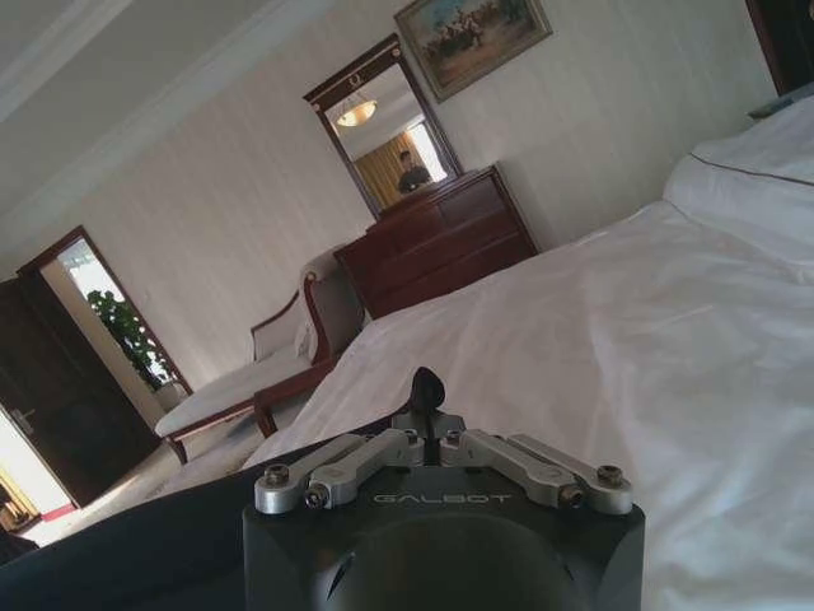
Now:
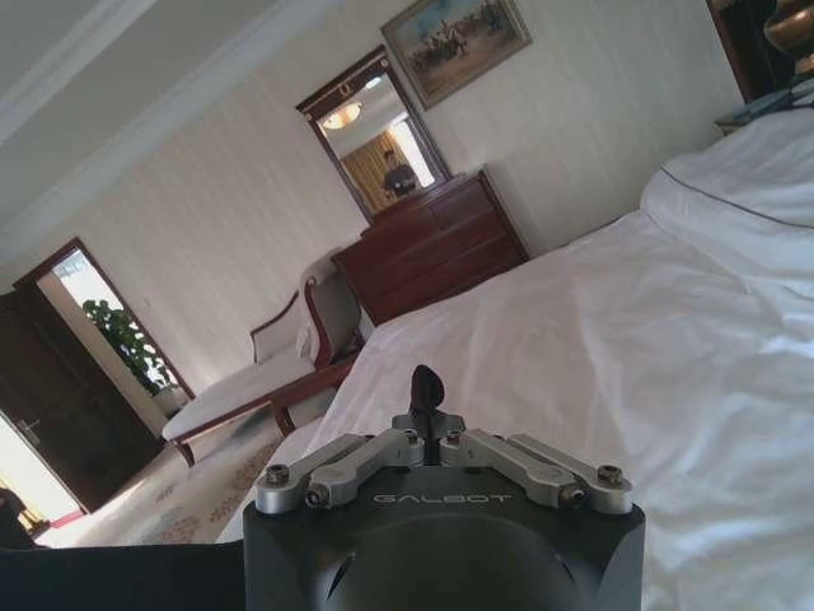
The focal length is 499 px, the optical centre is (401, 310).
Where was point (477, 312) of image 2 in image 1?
[474, 307]
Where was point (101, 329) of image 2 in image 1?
[104, 320]
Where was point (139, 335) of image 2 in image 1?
[142, 328]
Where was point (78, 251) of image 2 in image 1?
[82, 239]
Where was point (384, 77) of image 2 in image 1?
[396, 67]
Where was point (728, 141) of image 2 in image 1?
[768, 122]
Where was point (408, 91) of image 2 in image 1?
[421, 82]
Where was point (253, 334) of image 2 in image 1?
[254, 331]
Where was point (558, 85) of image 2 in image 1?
[579, 79]
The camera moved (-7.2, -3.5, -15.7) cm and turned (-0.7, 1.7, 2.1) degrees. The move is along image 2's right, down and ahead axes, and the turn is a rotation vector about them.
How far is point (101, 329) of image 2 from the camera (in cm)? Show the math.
In image 1: (104, 320)
Lens distortion: small
With the camera's turn undone = (104, 320) rotated by (0.7, -1.7, -2.1) degrees = (84, 325)
Parallax in x = 84 − 101 = -17 px
Pixels from centre = 84 − 401 = -317 px
Depth = (focal length × move right − pixels from centre × move ahead) ÷ parallax = (499 × (-7.2) − (-317) × (-15.7)) ÷ (-17) = (-3592.8 − 4976.9) ÷ (-17) = -8569.7 ÷ (-17) = 504.1 cm
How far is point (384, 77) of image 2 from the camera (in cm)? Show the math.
In image 1: (396, 67)
Lens distortion: small
With the camera's turn undone = (396, 67) rotated by (0.7, -1.7, -2.1) degrees = (372, 60)
Parallax in y = 60 − 77 = -17 px
Pixels from centre = 60 − 310 = -250 px
Depth = (focal length × move down − pixels from centre × move ahead) ÷ parallax = (499 × (-3.5) − (-250) × (-15.7)) ÷ (-17) = (-1746.5 − 3925) ÷ (-17) = -5671.5 ÷ (-17) = 333.6 cm
